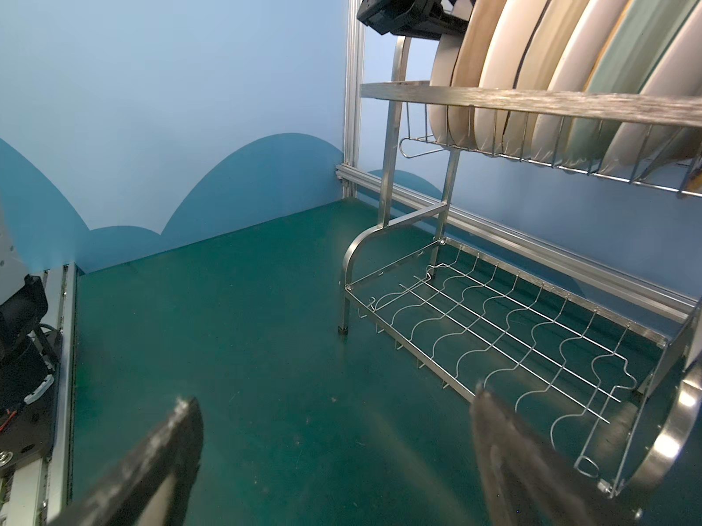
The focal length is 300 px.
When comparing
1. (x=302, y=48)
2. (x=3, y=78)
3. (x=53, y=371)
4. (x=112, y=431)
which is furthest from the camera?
(x=302, y=48)

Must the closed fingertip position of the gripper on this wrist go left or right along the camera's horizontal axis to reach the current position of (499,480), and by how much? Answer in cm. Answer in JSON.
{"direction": "right", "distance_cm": 4.8}

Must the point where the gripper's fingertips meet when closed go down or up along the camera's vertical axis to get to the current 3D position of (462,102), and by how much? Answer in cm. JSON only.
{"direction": "up", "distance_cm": 15.9}

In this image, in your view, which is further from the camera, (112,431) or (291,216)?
(291,216)

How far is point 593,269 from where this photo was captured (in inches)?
19.91

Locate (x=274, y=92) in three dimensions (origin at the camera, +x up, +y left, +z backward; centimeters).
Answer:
(38.5, 18.8, -68.1)

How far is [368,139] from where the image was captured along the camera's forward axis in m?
0.84

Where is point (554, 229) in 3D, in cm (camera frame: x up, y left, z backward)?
(5.8, -36.0, -55.5)

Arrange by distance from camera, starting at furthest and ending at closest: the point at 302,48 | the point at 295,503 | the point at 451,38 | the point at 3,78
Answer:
the point at 302,48
the point at 3,78
the point at 295,503
the point at 451,38

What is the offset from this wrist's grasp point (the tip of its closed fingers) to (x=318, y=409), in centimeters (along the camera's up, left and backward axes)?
(-12.2, 3.4, -27.5)

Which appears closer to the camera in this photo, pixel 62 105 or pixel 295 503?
pixel 295 503

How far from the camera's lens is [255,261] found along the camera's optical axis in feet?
2.10

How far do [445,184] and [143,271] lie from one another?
611 millimetres

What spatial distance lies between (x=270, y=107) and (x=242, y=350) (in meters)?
0.54

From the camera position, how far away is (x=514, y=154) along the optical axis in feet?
0.85

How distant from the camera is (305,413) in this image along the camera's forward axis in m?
0.37

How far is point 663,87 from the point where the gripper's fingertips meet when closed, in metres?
0.23

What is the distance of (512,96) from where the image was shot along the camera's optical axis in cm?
20.2

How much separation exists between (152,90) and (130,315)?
15.87 inches

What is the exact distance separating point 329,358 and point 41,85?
0.63 metres

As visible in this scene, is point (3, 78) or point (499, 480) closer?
point (499, 480)

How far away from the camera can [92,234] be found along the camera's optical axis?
22.27 inches

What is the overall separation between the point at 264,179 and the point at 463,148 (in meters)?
0.57

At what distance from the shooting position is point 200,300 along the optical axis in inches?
20.42

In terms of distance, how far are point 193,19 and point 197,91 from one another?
120 mm

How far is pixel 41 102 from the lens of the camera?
1.456 ft

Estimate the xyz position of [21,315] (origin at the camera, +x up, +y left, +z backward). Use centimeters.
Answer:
(-5.1, 34.3, -28.1)
